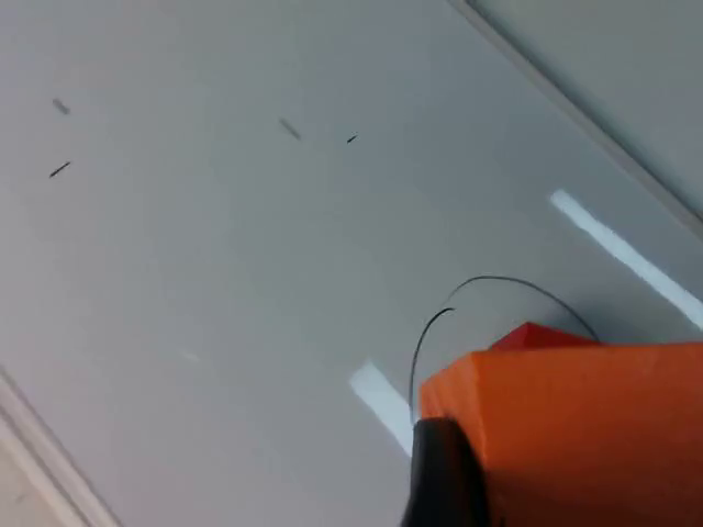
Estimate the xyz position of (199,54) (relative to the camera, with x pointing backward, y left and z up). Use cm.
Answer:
(-43.6, 10.0, 14.2)

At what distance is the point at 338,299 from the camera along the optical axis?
38.4 cm

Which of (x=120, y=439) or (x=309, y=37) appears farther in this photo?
(x=309, y=37)

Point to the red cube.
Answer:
[538, 335]

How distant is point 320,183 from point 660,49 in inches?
11.91

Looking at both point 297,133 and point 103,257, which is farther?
point 297,133

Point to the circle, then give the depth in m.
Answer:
(493,288), 0.406 m

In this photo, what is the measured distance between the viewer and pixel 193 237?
383 millimetres

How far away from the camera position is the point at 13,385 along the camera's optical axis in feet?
1.103

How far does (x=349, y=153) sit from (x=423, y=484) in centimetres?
35.3

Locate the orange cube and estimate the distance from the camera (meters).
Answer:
[570, 428], 0.109 meters

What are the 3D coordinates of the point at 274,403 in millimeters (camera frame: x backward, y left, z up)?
(-354, 43, -67)

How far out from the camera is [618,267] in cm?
42.9

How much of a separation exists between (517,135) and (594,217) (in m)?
0.075

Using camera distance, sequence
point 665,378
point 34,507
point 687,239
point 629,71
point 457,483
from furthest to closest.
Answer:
point 629,71
point 687,239
point 34,507
point 665,378
point 457,483

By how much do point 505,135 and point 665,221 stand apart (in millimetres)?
120

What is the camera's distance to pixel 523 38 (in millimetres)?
503

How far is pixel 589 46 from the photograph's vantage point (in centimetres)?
51.0

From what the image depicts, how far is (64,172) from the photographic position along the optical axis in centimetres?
38.6

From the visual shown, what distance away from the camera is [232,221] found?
39.2cm
